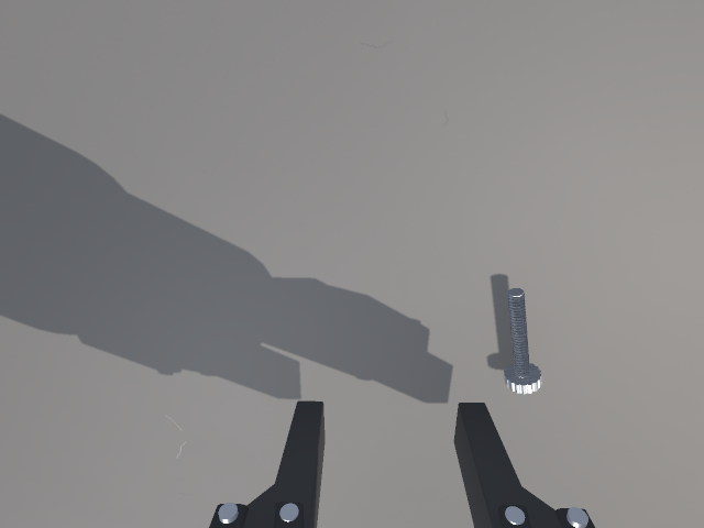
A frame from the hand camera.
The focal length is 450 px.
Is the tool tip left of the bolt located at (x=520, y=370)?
yes
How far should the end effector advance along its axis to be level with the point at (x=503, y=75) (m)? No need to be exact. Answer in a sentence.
The remaining forward travel before the fingers are even with the point at (x=503, y=75) is 0.01 metres.
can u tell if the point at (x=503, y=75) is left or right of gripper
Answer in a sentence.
To center on the point at (x=503, y=75), the arm must translate right.
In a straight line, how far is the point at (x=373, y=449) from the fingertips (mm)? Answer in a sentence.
The point at (x=373, y=449) is located 34 millimetres from the end effector's fingertips.
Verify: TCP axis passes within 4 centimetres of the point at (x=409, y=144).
no
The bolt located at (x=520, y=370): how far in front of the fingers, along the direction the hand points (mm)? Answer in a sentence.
Along where the gripper points, the separation between its tips and the bolt located at (x=520, y=370) is 5 millimetres.
